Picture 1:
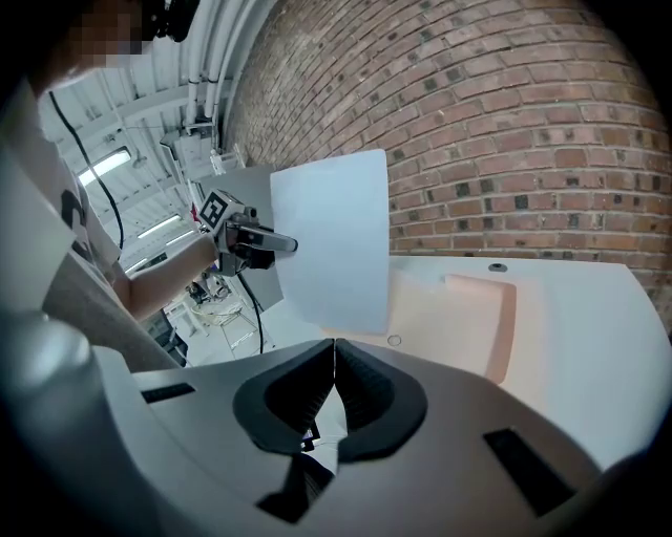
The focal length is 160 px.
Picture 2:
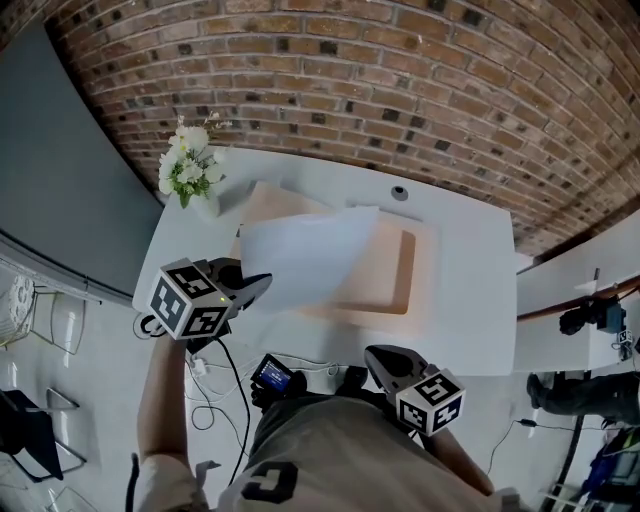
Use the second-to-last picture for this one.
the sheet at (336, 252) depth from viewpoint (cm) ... 24.8
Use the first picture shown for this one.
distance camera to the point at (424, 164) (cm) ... 44.3
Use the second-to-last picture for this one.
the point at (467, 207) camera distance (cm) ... 41.5
